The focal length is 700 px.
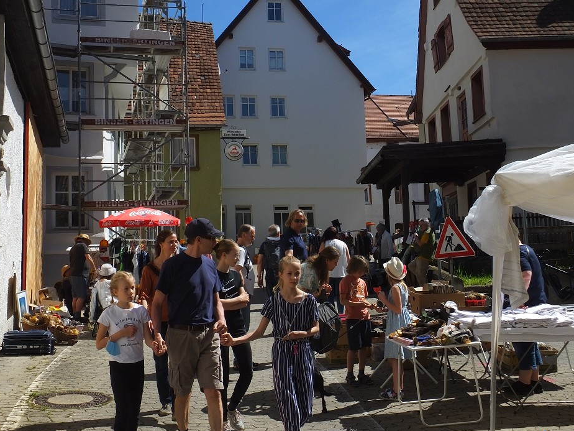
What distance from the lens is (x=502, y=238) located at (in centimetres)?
584

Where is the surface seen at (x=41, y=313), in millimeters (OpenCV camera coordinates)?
(-4274, 1696, 12063)

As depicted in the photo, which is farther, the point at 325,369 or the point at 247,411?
the point at 325,369

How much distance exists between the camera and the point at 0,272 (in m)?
10.2

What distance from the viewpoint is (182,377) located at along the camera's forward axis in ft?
18.0

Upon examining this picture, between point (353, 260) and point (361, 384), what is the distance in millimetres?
1438

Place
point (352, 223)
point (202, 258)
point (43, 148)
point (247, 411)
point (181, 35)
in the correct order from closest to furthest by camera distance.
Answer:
point (202, 258), point (247, 411), point (43, 148), point (181, 35), point (352, 223)

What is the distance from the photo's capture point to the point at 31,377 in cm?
862

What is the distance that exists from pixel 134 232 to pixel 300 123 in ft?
41.9

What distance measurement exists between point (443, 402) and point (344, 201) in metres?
28.5

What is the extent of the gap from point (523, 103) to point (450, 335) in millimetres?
15740

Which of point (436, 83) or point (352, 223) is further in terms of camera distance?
point (352, 223)

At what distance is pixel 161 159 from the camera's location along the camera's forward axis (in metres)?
24.3

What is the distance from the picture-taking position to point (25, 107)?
12970 mm

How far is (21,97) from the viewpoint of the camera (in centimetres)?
1246

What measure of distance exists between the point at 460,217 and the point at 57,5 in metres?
14.9

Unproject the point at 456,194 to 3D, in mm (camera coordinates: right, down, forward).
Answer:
(6210, -776, 25615)

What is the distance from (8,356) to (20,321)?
5.35ft

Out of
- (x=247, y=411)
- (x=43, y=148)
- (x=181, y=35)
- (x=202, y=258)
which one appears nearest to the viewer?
(x=202, y=258)

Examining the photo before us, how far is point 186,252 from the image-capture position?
5712 mm

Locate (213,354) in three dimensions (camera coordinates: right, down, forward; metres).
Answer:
(-0.59, 1.11, 5.56)

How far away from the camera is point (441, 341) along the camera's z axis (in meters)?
6.78

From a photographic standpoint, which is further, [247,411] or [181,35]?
[181,35]
